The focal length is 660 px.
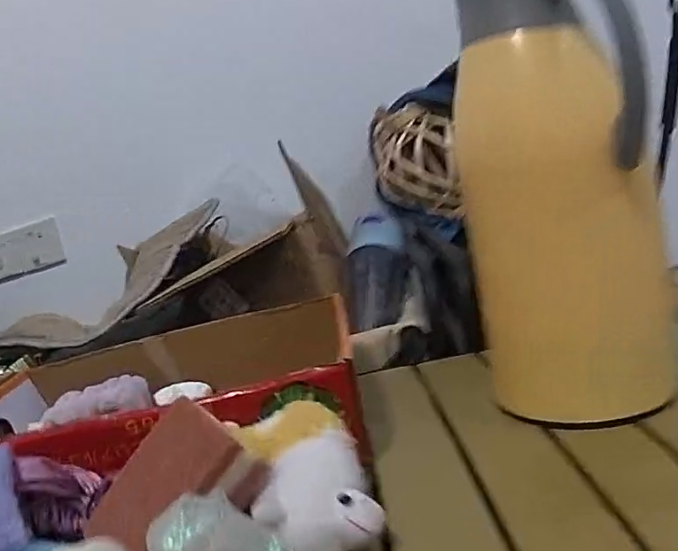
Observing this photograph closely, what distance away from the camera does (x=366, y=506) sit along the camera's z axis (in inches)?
11.69

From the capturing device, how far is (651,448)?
35.1 centimetres

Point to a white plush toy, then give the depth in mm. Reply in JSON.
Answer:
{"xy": [323, 498], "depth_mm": 294}

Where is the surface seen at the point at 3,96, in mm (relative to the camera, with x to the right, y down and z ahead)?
(-599, -366, 1090)

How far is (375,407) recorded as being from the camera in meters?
0.508

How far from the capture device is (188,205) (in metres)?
1.138

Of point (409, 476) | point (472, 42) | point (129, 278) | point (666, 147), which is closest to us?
point (409, 476)

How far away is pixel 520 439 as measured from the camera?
399 millimetres

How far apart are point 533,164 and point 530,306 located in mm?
88

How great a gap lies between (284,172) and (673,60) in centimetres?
68.5

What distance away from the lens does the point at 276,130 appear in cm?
113.1

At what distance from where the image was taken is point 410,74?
1.131 metres

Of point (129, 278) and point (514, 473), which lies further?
point (129, 278)

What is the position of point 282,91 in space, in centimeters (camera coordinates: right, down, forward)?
(-8.9, -32.4, 112.3)

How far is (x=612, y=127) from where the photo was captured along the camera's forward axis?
14.38 inches

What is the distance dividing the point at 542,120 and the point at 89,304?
97.5 cm

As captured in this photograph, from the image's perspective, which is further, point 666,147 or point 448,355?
point 666,147

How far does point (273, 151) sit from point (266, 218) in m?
0.133
